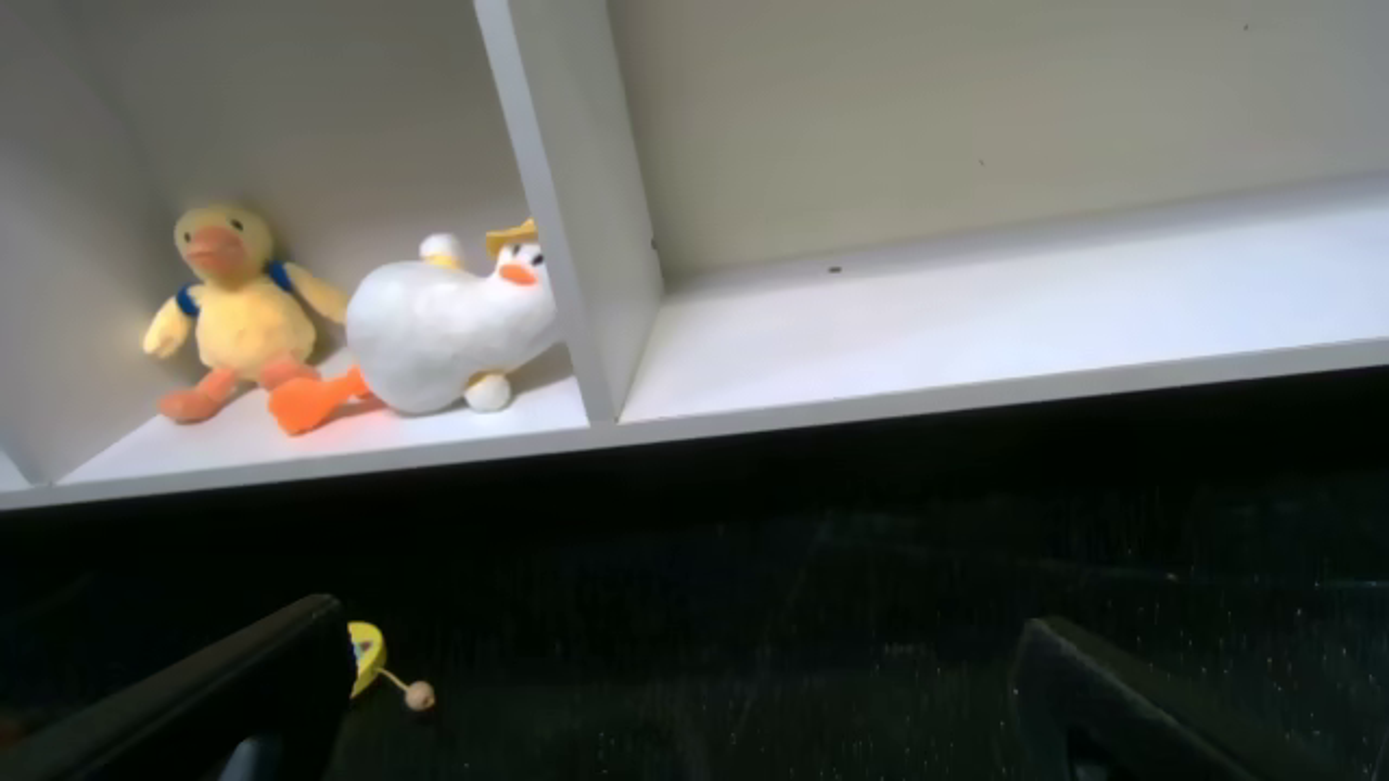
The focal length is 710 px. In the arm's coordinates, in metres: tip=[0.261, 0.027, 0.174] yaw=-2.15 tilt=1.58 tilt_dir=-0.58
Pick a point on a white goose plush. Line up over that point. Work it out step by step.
White goose plush: pixel (445, 326)
Spot straight below the gripper: below the picture
Error right in the picture ~ -0.130 m
Error up in the picture ~ 0.237 m
Picture right, in the arm's axes = (cos(yaw), sin(yaw)) = (cos(-2.15), sin(-2.15)) = (-0.547, -0.837)
Picture up, in the arm's axes = (-sin(yaw), cos(yaw)) = (0.837, -0.547)
Move = error right * picture right + error up * picture up = -0.130 * (-0.547, -0.837) + 0.237 * (0.837, -0.547) = (0.269, -0.021) m
Goal = tip + move = (0.261, 0.027) + (0.269, -0.021) = (0.530, 0.006) m
Distance to move = sqrt(0.269**2 + (-0.021)**2) = 0.270 m
Lined up before the move (within 0.02 m)? 0.270 >= 0.02, so no
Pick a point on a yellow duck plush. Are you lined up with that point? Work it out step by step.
Yellow duck plush: pixel (228, 309)
Spot straight below the gripper: below the picture
Error right in the picture ~ -0.293 m
Error up in the picture ~ 0.318 m
Picture right, in the arm's axes = (cos(yaw), sin(yaw)) = (cos(-2.15), sin(-2.15)) = (-0.547, -0.837)
Picture up, in the arm's axes = (-sin(yaw), cos(yaw)) = (0.837, -0.547)
Move = error right * picture right + error up * picture up = -0.293 * (-0.547, -0.837) + 0.318 * (0.837, -0.547) = (0.426, 0.071) m
Goal = tip + move = (0.261, 0.027) + (0.426, 0.071) = (0.687, 0.098) m
Distance to move = sqrt(0.426**2 + 0.071**2) = 0.432 m
Lined up (within 0.02 m)? 0.432 >= 0.02, so no
